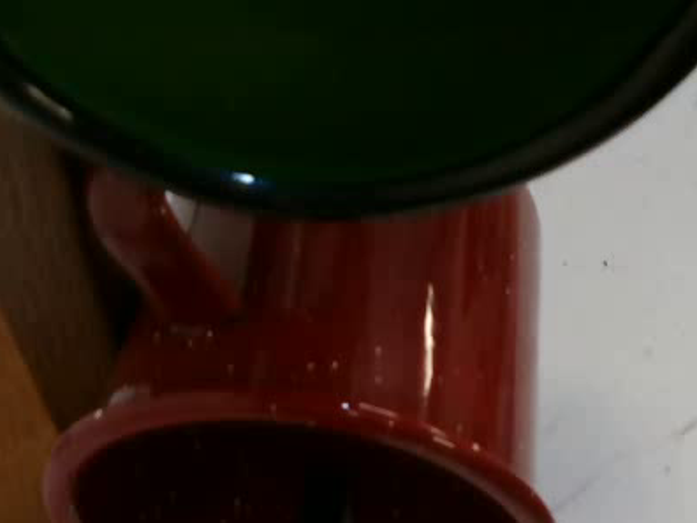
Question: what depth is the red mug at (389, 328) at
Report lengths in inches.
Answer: 7 in

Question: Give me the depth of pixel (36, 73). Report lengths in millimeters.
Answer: 118 mm

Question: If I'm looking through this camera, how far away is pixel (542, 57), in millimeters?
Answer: 115 mm

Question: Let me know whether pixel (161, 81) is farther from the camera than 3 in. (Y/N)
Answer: Y

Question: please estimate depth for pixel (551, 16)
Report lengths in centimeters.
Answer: 11 cm

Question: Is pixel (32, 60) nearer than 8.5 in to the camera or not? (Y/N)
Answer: Y

